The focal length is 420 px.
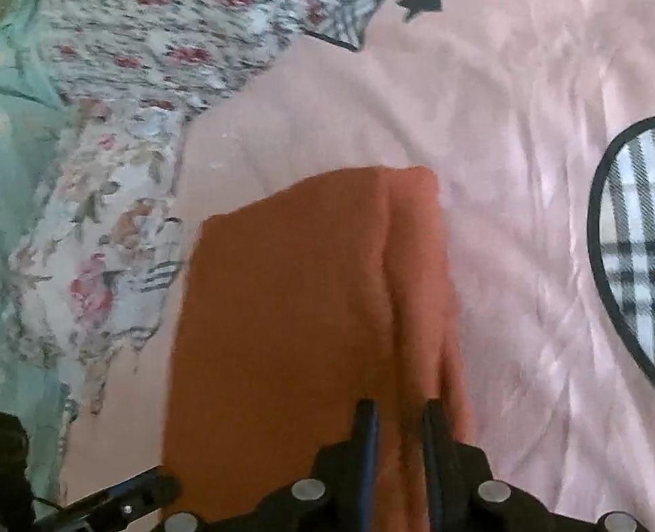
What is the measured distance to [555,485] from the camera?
0.124 metres

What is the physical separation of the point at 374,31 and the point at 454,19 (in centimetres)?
7.5

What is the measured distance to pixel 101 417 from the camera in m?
0.490

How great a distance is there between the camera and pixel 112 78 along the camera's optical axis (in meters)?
0.502

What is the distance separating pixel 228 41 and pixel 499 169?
13.61 inches

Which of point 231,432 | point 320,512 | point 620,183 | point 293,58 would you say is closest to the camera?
point 320,512

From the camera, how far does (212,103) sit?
50.8 centimetres

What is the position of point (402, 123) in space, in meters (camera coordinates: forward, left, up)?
(0.240, -0.043, 0.087)

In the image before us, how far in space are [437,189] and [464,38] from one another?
0.123 metres

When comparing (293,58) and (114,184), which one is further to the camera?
(114,184)

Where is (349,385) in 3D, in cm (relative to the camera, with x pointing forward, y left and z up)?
(16.1, -0.8, -4.7)

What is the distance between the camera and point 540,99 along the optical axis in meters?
0.177

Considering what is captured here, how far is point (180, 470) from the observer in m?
0.242

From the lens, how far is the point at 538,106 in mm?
177

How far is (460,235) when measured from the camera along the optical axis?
19.7 centimetres

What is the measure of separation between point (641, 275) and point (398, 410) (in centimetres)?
11.2

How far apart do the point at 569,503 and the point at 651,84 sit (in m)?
0.188

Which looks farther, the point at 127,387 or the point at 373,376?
the point at 127,387

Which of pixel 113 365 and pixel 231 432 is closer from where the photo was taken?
pixel 231 432

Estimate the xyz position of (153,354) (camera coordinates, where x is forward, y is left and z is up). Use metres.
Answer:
(0.429, 0.197, -0.093)

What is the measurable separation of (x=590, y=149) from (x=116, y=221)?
57.8cm

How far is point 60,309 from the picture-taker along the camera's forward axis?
21.31 inches

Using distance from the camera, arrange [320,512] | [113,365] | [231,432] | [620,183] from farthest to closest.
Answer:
[113,365] → [231,432] → [620,183] → [320,512]
